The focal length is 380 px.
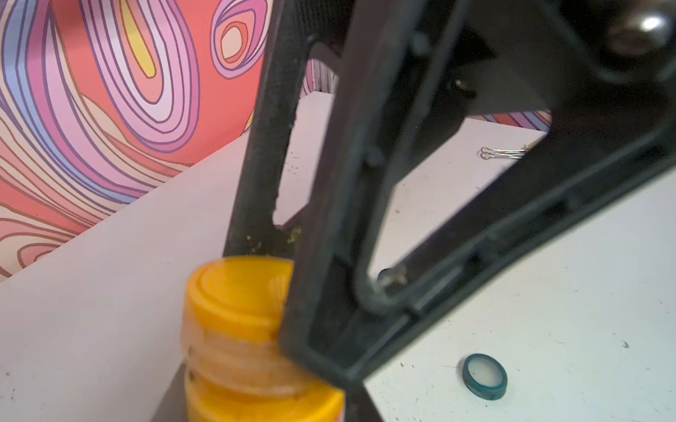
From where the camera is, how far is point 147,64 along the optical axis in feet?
1.859

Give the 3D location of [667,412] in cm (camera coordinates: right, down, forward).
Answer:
(24.5, 14.0, 37.3)

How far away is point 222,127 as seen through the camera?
0.739m

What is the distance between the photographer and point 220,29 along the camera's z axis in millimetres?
671

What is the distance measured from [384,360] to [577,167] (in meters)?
0.043

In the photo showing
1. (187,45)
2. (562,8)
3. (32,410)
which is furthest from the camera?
(187,45)

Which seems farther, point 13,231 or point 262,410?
point 13,231

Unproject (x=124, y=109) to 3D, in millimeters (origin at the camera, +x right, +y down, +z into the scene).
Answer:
(-352, -156, 553)

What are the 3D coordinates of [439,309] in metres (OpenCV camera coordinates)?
(0.016, 0.015, 0.070)

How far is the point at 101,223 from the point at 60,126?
0.156 meters

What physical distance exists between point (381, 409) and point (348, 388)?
325 mm

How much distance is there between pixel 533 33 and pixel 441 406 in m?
0.355

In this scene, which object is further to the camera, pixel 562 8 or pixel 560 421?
pixel 560 421

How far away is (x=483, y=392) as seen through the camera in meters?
0.371

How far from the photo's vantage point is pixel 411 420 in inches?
14.04

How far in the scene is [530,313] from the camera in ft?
1.437

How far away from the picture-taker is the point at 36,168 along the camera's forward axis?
467 millimetres

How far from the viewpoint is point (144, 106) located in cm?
58.1

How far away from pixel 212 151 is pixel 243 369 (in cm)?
72.7

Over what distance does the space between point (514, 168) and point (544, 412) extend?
353 millimetres

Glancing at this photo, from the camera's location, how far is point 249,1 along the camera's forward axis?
0.710m

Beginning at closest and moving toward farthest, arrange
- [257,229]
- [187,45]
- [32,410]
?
[257,229] < [32,410] < [187,45]

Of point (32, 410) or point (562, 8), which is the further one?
point (32, 410)
